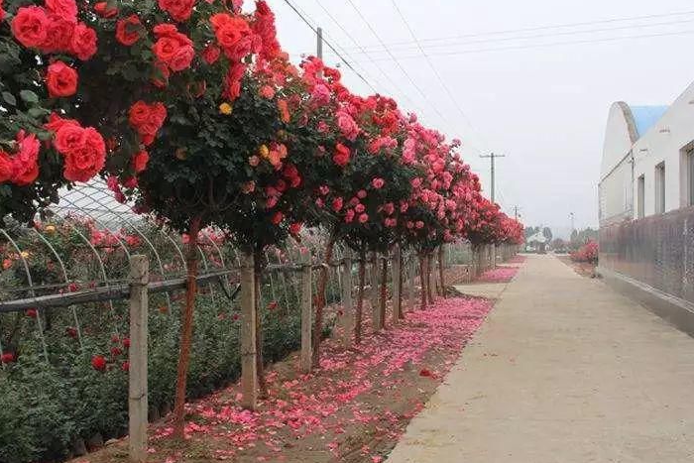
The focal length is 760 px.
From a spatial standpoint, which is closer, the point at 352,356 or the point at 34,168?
the point at 34,168

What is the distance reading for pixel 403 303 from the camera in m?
19.1

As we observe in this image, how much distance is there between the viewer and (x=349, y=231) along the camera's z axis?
1092cm

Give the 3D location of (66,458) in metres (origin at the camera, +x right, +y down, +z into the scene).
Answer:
(-1.98, 1.60, 5.32)

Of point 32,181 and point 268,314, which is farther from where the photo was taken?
point 268,314

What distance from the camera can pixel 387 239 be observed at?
39.2 ft

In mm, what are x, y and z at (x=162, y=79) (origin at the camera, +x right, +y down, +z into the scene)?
(-799, -655, 3279)

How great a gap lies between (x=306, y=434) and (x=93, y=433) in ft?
5.58

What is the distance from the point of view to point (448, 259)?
4543 centimetres

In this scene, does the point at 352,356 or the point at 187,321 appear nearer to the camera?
the point at 187,321

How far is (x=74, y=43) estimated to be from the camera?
2.90m

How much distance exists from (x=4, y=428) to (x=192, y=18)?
2.84 meters

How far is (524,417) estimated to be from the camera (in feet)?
22.0

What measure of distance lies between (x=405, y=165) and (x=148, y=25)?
7.03 m

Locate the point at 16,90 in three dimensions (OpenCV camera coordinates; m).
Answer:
(-1.35, -0.57, 3.09)

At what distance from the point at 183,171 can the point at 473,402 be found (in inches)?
151

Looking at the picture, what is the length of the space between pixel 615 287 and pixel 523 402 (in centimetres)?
1910

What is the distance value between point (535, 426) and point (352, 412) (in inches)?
68.4

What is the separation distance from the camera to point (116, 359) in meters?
6.07

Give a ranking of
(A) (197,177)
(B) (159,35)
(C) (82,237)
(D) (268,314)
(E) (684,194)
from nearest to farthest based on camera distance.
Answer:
1. (B) (159,35)
2. (A) (197,177)
3. (C) (82,237)
4. (D) (268,314)
5. (E) (684,194)

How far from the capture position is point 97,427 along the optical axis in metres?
5.64

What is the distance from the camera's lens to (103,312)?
7208mm

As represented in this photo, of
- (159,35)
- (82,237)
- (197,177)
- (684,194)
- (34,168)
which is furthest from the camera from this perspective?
(684,194)
